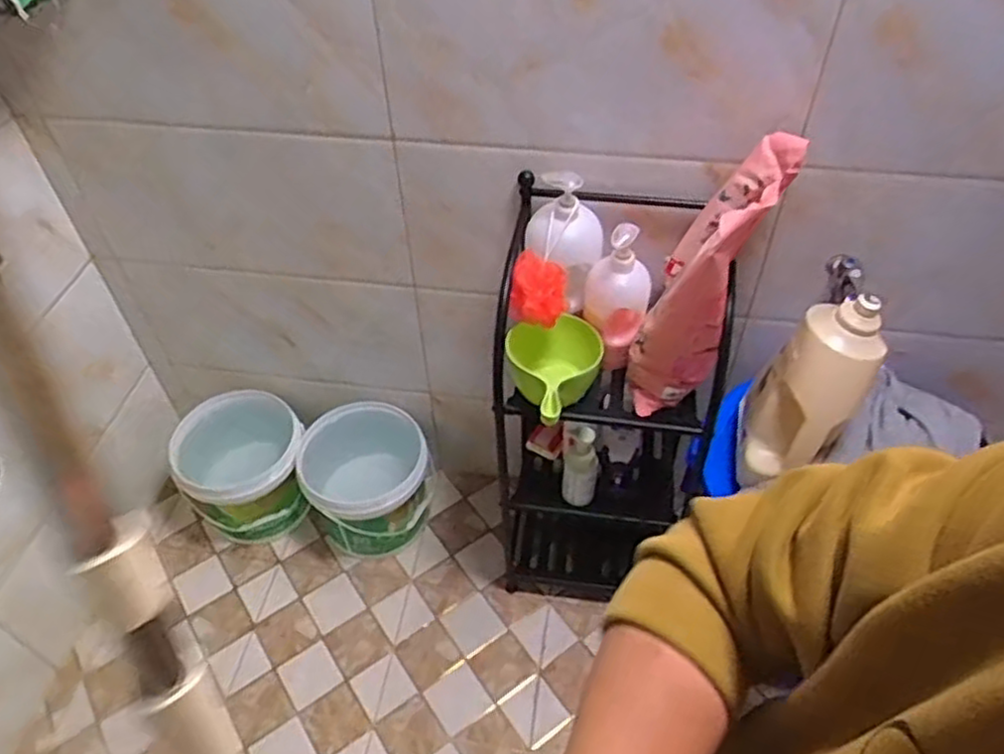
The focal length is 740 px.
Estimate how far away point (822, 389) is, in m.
1.03
